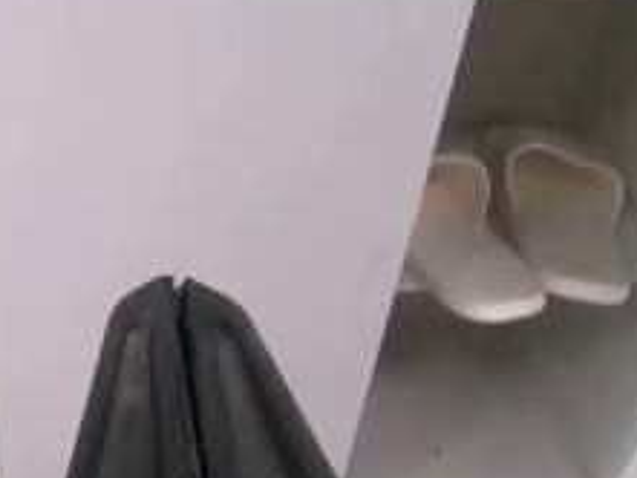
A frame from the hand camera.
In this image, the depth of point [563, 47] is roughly 33.3 in.
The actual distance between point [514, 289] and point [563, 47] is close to 10.5 in.
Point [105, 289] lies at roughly 20.9 in from the camera.
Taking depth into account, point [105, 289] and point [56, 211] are 2.4 in apart.
